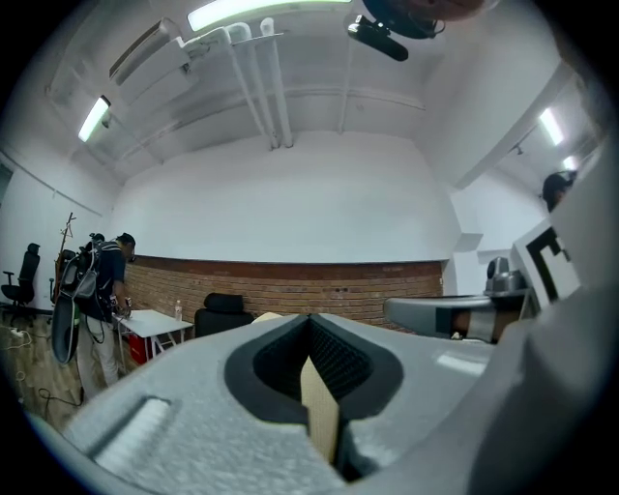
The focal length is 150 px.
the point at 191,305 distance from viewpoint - 4ft
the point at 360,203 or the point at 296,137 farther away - the point at 296,137
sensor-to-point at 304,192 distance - 4ft
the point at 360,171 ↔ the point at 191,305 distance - 8ft
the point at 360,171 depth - 5ft
